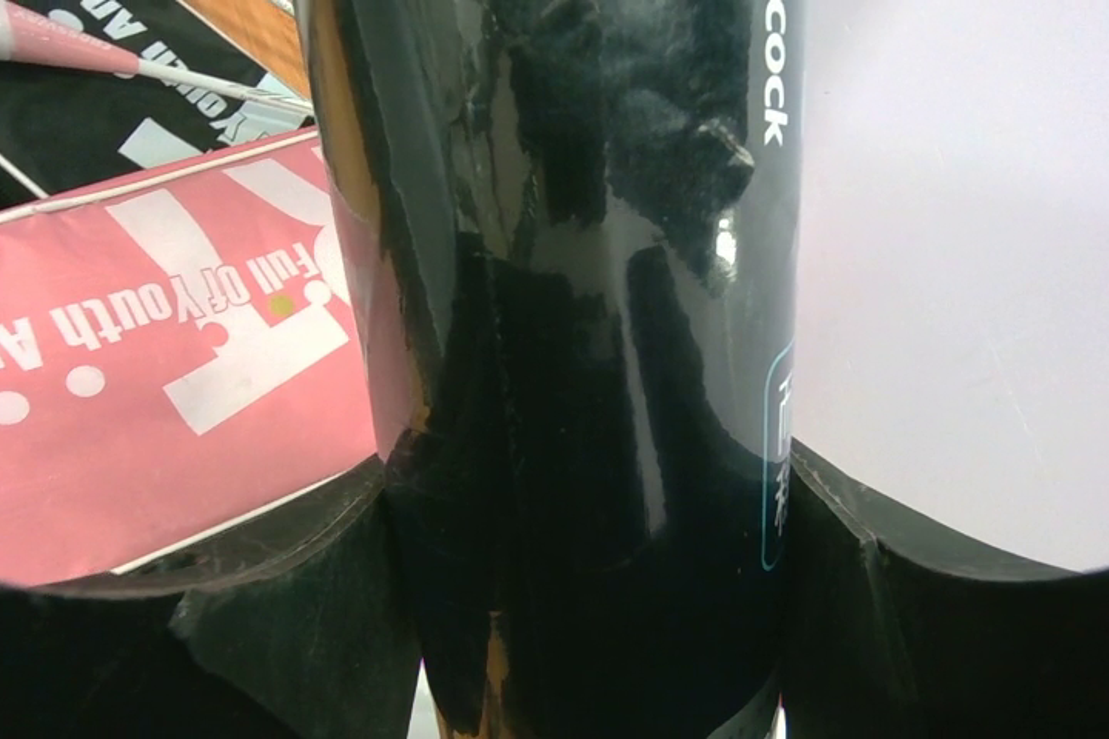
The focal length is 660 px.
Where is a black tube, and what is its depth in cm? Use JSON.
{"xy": [564, 134], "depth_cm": 6.7}
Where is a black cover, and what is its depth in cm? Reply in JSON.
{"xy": [56, 116], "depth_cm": 28.2}
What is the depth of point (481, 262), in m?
0.07
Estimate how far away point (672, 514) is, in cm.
8.4
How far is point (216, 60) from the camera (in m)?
0.35
